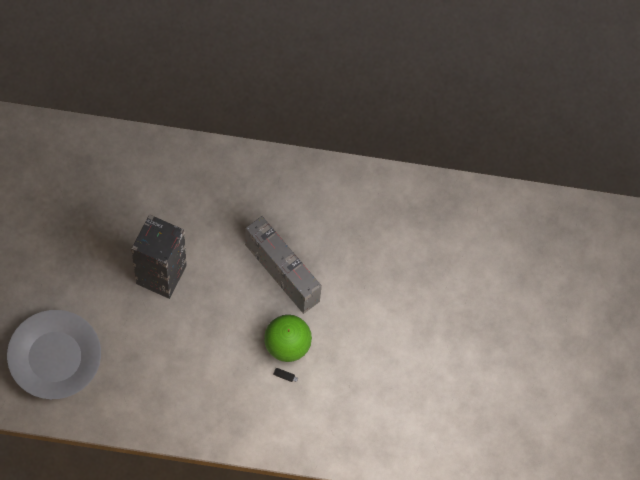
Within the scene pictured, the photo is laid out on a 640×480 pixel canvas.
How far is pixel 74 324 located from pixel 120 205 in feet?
0.790

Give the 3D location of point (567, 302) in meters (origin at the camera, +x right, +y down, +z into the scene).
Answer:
(0.440, 0.111, 3.628)

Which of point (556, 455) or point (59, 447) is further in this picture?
point (59, 447)

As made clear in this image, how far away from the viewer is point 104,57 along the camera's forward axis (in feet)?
14.564

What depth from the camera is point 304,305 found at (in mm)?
3557

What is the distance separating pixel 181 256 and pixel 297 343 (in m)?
0.252

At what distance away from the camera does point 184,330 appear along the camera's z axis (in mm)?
3583

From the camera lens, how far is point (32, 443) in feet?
13.555

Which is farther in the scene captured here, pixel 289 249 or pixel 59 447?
pixel 59 447

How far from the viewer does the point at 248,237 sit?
3.586m

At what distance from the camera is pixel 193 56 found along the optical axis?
4448 millimetres

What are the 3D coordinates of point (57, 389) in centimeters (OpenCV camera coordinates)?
(-45.3, 25.8, 352.4)

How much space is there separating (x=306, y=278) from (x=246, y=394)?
0.747 feet

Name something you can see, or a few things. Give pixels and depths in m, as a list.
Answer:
- box (159,256): 3.434 m

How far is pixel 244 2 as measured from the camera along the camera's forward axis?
4499 millimetres

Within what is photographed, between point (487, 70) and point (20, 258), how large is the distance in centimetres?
129.7

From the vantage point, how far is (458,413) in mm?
3549
